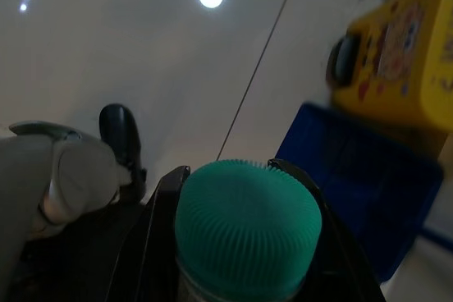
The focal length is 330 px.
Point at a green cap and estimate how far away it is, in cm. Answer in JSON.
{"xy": [248, 226], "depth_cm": 6.2}
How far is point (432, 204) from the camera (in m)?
0.592
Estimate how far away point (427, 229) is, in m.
0.554
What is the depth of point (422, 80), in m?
0.411
